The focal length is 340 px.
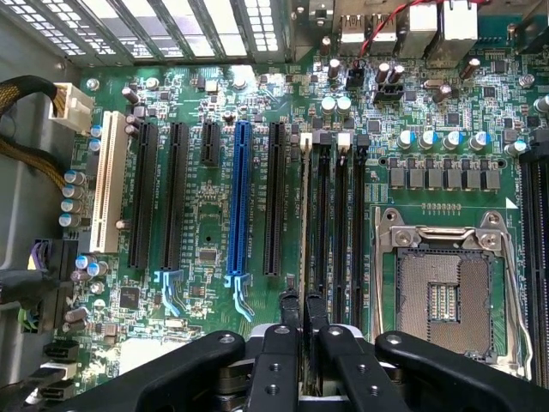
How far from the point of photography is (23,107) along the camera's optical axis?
0.189 meters

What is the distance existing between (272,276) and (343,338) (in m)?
0.093

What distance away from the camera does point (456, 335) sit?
0.181 meters

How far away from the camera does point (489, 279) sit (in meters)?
0.183

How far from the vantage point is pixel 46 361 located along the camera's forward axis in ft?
0.662

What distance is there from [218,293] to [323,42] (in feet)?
0.527

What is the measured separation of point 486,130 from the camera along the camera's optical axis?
7.66 inches

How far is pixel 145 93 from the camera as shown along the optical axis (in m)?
0.220

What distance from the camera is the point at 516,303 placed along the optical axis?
0.576 ft

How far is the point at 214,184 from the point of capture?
0.681 feet

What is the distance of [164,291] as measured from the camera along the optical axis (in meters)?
0.187

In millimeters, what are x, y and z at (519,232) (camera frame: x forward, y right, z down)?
(186, 136, 12)

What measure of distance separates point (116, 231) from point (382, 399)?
0.180 meters

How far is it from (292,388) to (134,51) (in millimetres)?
212

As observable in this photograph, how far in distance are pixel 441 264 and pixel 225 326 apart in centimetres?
12.7

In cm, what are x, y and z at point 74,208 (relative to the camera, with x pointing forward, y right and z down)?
(20.8, -12.4, -0.1)

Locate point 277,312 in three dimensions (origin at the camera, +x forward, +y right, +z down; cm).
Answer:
(19.4, 0.2, 5.9)

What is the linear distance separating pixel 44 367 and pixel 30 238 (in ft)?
0.250
